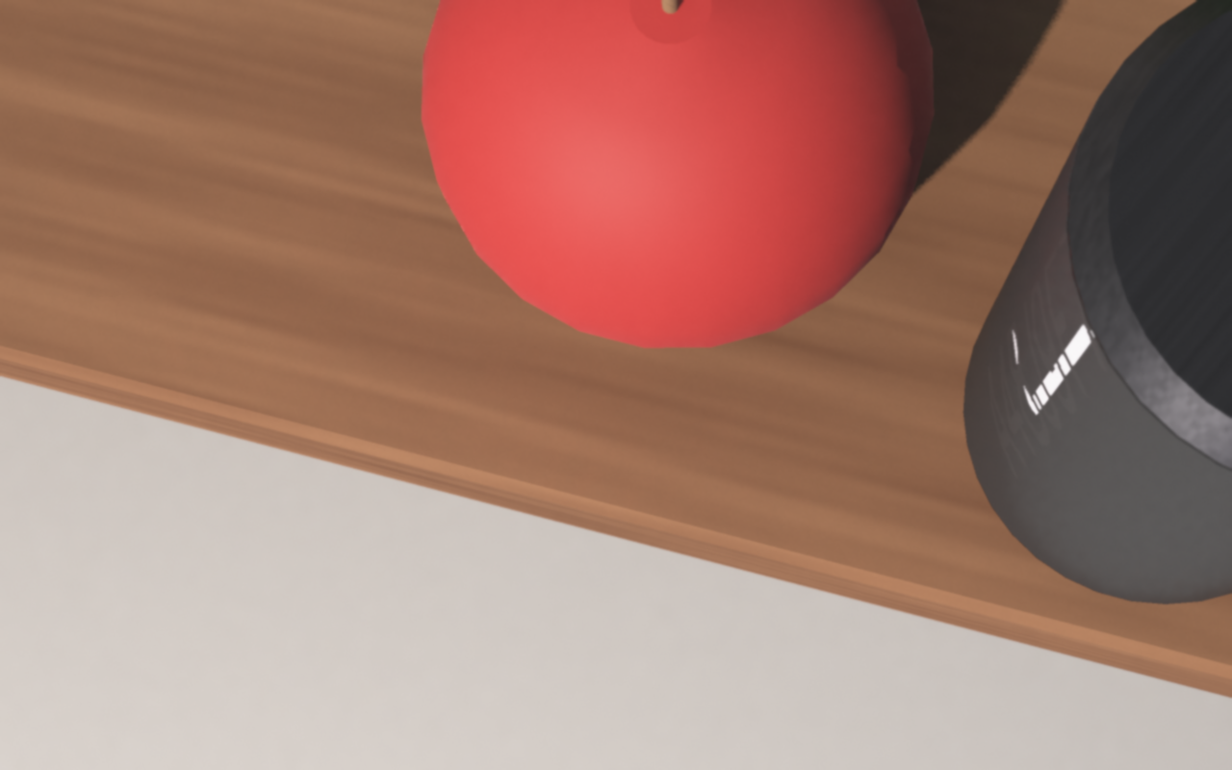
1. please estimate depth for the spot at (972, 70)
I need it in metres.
0.379
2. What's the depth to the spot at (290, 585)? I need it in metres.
1.176
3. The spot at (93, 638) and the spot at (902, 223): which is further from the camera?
spot at (93, 638)
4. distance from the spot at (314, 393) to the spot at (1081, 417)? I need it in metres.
0.152
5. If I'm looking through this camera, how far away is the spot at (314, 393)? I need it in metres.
0.373
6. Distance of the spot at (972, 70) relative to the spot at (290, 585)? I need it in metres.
0.852
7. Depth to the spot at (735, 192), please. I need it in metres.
0.306
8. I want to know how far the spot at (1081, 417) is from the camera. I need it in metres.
0.273
